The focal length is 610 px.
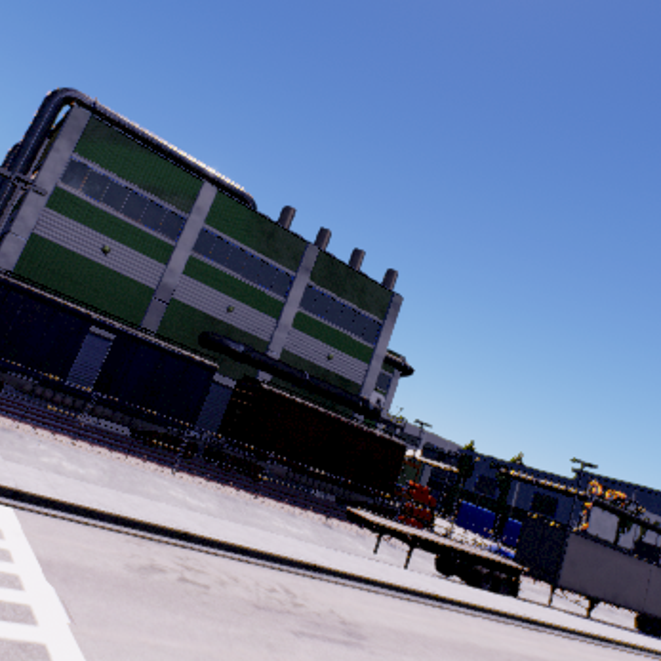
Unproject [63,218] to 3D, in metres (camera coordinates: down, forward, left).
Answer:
(-5.93, 30.91, 13.92)

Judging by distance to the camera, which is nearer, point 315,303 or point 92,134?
point 92,134

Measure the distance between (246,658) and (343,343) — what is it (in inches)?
1287

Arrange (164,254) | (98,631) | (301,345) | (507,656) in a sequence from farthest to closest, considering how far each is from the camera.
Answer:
(301,345) > (164,254) > (507,656) > (98,631)

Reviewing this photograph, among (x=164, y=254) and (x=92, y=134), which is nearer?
(x=92, y=134)

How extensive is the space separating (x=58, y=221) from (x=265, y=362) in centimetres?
1388

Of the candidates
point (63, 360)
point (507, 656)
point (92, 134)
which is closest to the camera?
point (507, 656)

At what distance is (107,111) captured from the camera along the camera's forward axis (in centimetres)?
3251

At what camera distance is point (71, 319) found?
26.6 metres

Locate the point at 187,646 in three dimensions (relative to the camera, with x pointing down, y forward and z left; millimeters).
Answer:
(4390, 8883, 2025)

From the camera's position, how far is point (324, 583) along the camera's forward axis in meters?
16.5

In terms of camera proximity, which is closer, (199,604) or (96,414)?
(199,604)

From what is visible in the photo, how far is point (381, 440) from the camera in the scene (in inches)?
1466

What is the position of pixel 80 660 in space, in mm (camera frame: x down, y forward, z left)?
(3764, 7277, 2894)

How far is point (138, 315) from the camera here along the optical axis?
3347 centimetres

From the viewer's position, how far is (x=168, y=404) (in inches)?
1160

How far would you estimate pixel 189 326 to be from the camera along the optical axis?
116 ft

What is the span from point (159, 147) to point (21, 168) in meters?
7.51

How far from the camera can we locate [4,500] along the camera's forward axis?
12363mm

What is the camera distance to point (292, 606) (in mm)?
13088

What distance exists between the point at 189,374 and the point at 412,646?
19.1m

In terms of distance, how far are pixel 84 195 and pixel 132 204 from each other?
2585 millimetres

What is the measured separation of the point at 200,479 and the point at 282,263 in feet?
52.7
